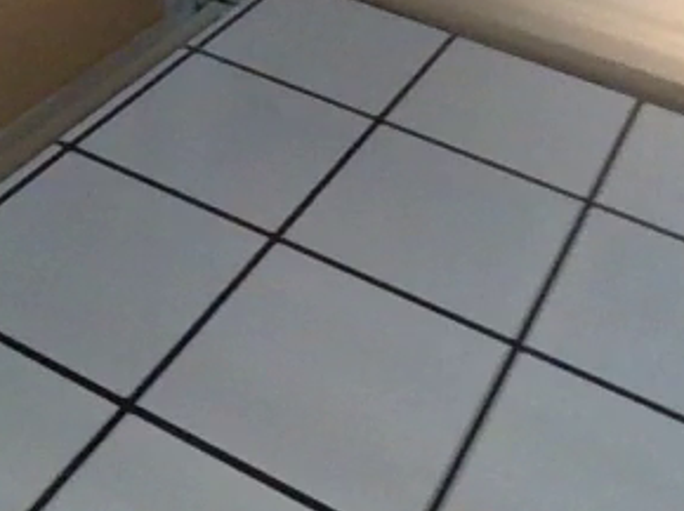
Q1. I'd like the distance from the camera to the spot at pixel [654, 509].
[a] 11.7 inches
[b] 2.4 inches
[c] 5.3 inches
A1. [a]

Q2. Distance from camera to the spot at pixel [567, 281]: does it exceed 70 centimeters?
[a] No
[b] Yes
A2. [a]

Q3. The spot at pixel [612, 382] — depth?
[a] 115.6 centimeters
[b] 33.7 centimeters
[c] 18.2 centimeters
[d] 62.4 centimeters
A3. [b]

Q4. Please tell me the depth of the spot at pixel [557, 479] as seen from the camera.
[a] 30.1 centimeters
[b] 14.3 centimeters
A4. [a]

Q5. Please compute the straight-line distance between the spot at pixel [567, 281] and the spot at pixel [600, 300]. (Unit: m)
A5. 0.014 meters.

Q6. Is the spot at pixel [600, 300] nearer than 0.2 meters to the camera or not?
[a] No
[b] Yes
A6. [a]

